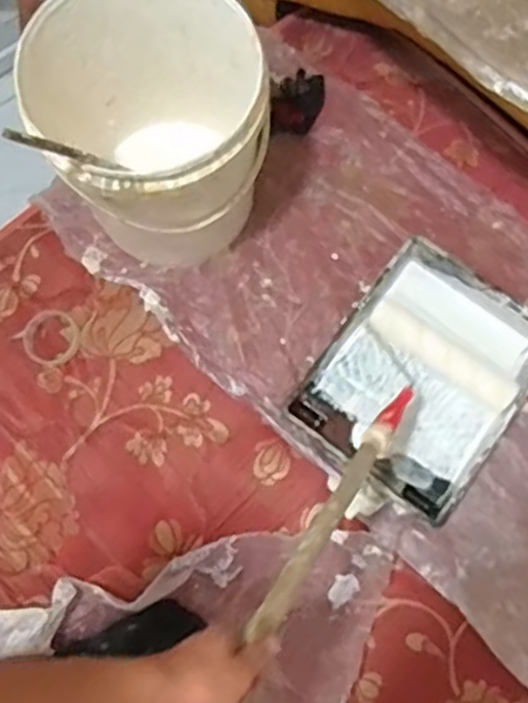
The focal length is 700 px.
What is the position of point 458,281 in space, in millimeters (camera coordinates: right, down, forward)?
(302, -109, 1069)

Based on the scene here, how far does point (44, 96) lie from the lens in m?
1.002

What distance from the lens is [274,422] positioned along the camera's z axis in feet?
3.507

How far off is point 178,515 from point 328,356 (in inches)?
12.83

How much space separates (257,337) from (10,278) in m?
0.405

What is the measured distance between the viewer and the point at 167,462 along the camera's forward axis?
3.539 feet

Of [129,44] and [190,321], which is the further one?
[190,321]

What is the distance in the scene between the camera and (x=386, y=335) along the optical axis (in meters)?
1.075

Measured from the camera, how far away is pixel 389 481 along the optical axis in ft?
3.363

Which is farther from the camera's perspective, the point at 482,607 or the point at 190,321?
the point at 190,321

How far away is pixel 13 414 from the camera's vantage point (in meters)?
1.094

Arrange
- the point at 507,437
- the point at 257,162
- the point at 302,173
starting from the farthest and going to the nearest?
the point at 302,173 → the point at 507,437 → the point at 257,162

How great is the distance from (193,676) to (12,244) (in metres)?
0.827

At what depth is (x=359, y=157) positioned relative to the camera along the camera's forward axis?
1163 mm

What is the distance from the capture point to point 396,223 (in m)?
1.128

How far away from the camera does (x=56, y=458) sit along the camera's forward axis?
1.078 metres

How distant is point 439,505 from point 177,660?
0.580m

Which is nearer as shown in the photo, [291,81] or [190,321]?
[190,321]

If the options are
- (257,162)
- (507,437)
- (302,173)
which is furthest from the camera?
(302,173)

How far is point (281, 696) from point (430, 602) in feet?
0.775

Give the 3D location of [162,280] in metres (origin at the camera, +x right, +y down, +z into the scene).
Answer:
(-0.160, -0.113, 1.102)

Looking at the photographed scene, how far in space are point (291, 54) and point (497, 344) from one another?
62.2 cm

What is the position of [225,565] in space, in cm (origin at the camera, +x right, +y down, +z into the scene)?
(-5.4, 30.5, 104.3)
